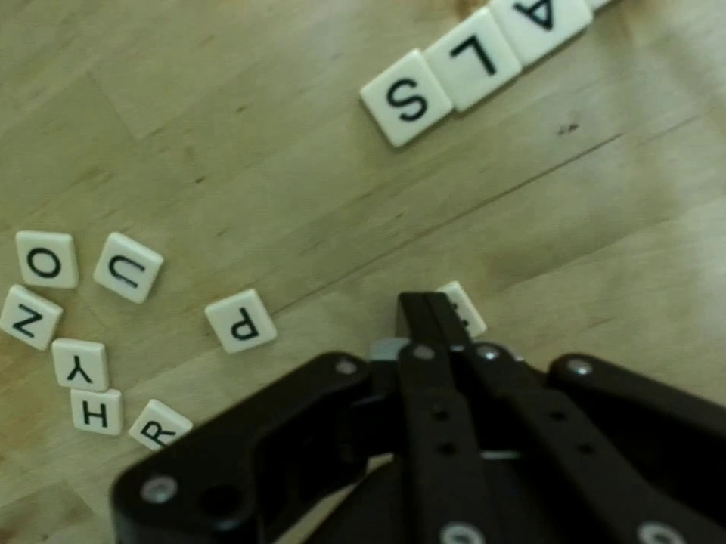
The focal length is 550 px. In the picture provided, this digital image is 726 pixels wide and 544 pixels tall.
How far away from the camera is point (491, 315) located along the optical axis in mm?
178

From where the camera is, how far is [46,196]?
172 mm

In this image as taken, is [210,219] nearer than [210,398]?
Yes

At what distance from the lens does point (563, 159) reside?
158 millimetres

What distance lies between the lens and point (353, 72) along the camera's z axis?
0.498ft

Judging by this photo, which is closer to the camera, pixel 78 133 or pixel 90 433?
pixel 78 133

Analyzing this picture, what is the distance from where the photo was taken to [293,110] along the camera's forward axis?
0.514ft

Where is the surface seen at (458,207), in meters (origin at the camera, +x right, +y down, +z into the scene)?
(0.028, -0.019, 0.165)

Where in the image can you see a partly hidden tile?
(470, 312)

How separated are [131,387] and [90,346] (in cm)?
2.2

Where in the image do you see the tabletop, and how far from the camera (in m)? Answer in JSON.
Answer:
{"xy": [286, 190], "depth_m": 0.166}

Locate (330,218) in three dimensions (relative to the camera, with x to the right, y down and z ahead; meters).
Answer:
(-0.010, -0.016, 0.169)

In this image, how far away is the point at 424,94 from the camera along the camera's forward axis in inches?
5.84

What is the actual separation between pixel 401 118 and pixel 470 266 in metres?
0.05

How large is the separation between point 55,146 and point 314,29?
0.09m

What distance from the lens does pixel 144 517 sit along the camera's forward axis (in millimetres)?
77

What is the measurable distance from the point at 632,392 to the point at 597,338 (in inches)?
2.63

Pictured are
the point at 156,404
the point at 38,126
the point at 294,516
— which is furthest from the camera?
the point at 156,404

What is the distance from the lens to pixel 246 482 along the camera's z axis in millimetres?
87
